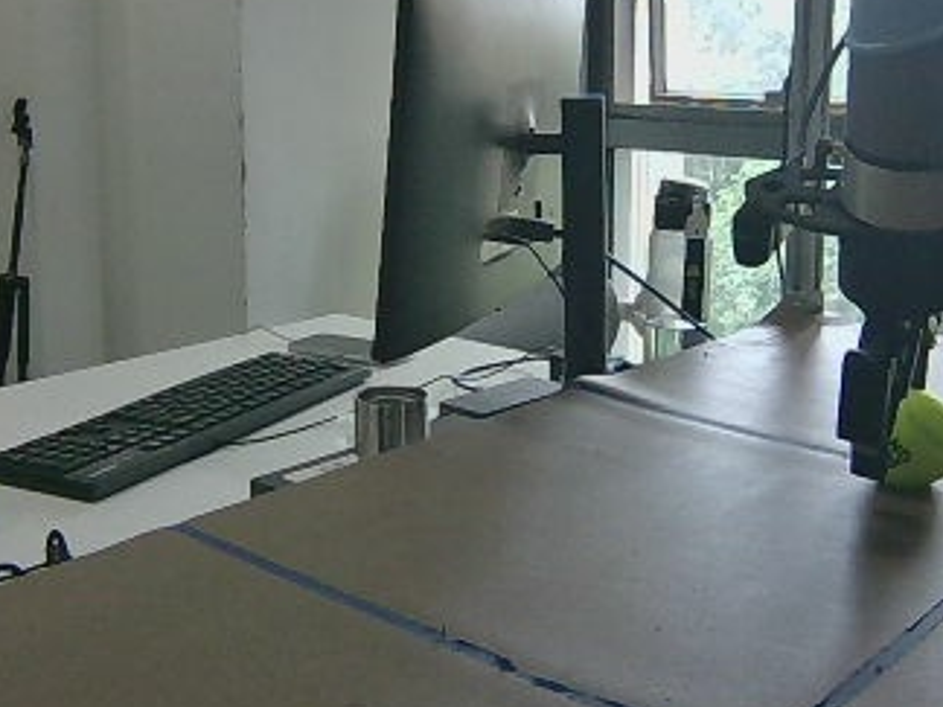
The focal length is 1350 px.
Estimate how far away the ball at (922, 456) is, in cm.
86.3
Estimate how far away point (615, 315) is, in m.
1.403
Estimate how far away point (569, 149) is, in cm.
126.9
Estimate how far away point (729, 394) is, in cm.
112.1
